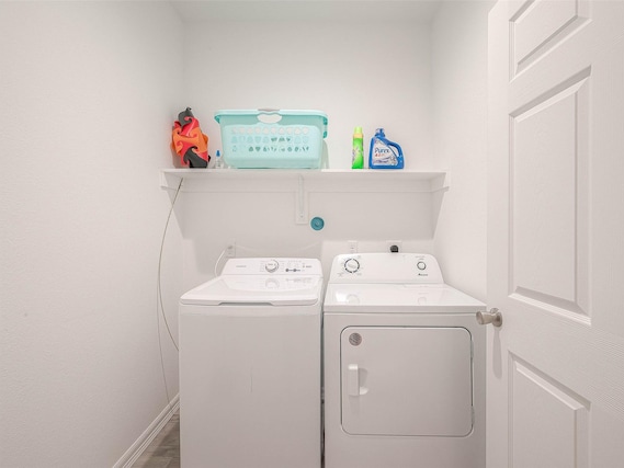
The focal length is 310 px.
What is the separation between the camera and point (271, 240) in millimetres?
2242

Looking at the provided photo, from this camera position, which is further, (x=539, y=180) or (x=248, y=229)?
(x=248, y=229)

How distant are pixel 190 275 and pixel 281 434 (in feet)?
4.30

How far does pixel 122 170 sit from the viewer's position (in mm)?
1588

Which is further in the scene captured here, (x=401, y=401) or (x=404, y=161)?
(x=404, y=161)

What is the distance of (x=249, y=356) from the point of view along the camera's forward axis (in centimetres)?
138

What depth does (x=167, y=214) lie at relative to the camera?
204cm

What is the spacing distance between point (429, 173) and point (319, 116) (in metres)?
0.78

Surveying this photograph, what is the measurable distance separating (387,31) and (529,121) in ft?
5.85

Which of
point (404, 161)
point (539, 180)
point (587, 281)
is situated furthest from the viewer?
point (404, 161)

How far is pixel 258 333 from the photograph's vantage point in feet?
4.52

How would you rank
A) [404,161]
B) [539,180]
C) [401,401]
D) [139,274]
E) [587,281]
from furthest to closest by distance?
[404,161] > [139,274] > [401,401] > [539,180] > [587,281]

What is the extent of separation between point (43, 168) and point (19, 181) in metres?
0.11

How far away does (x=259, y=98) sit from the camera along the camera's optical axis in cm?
224

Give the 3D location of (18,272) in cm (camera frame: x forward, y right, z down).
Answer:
(107, -98, 13)

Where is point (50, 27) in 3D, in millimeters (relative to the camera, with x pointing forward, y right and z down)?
(1192, -975, -773)

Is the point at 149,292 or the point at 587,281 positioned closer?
the point at 587,281

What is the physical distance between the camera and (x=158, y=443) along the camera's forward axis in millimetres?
1784

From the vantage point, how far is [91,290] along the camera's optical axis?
1.38 metres

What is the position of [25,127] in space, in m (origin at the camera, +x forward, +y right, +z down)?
(1.10, -0.98, -0.37)

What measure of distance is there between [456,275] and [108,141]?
1973mm

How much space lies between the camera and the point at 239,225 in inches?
88.8

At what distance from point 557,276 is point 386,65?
197 cm
